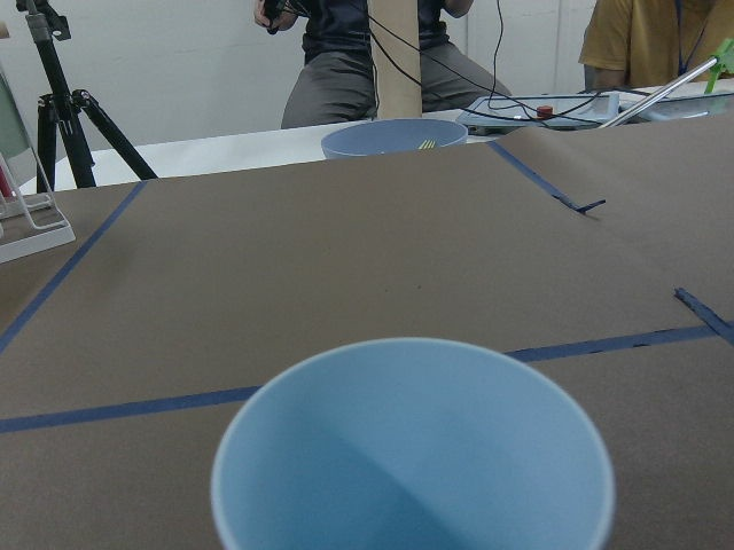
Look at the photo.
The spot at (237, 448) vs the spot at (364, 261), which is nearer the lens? the spot at (237, 448)
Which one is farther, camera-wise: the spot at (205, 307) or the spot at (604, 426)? the spot at (205, 307)
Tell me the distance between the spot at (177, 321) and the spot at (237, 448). roughly 21.0 centimeters
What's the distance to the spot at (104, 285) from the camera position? roughly 38.6 centimeters
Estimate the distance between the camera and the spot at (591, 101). roughly 107.0 centimeters
